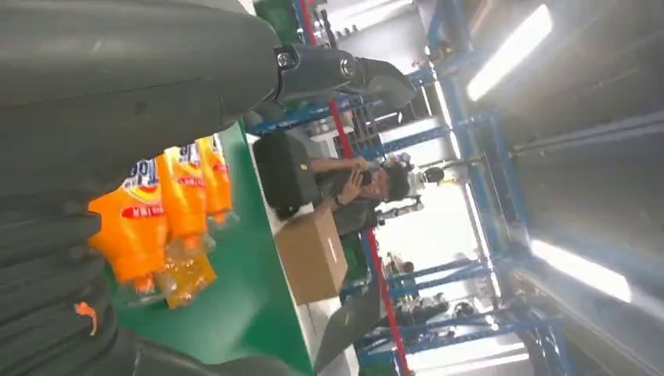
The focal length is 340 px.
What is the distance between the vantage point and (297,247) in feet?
2.91

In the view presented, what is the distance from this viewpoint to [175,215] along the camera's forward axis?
429 mm

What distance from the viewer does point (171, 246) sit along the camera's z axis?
453 mm

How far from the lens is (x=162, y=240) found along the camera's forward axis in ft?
1.27

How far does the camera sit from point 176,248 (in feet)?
1.48

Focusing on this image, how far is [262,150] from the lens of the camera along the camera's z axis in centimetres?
92.5

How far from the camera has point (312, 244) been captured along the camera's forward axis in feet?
2.91
